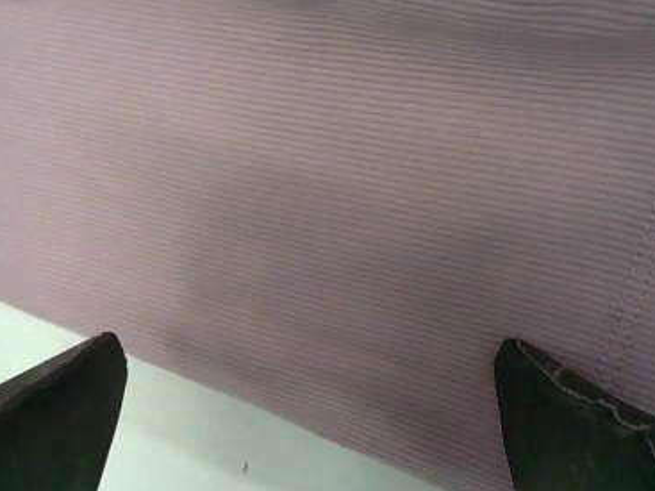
the spot at pixel (x=270, y=447) depth (from camera): 0.188 meters
the spot at pixel (x=24, y=411) depth (from camera): 0.103 meters
proximity winner the spot at pixel (x=609, y=97) vs the spot at pixel (x=466, y=379): the spot at pixel (x=609, y=97)
the spot at pixel (x=568, y=250) depth value: 0.138 meters
depth to the spot at pixel (x=614, y=359): 0.142 meters
